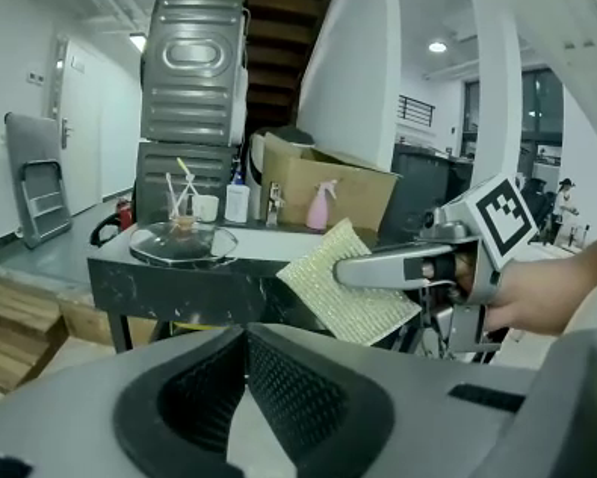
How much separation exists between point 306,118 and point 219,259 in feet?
7.713

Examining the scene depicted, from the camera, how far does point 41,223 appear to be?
1158 millimetres

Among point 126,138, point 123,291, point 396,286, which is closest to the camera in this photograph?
point 396,286

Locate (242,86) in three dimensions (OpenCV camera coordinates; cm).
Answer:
(-27.4, -84.6, 108.0)

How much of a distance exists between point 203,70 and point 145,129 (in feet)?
1.398

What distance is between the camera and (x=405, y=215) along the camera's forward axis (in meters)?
1.555

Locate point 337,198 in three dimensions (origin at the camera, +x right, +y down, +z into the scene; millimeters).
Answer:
(175, -173, 1013)

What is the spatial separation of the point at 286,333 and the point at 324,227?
2.972 ft

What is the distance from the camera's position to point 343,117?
1611 millimetres

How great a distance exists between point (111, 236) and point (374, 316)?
212.9 centimetres

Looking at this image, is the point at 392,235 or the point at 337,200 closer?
the point at 337,200

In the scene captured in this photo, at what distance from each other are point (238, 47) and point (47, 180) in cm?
200.8

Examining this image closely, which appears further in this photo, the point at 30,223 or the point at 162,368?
the point at 30,223

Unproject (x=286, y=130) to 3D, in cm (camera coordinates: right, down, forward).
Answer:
(-6.8, -85.1, 169.5)

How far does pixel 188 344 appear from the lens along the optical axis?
0.266 ft

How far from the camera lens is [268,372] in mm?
92

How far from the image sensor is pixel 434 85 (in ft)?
12.056

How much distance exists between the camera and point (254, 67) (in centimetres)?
199.1

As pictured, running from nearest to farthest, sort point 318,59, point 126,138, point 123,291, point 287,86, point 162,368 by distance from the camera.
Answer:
point 162,368 < point 123,291 < point 318,59 < point 287,86 < point 126,138

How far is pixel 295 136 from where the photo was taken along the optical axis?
1.707 metres

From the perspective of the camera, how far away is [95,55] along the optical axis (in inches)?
62.04

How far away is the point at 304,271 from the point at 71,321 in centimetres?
152.3
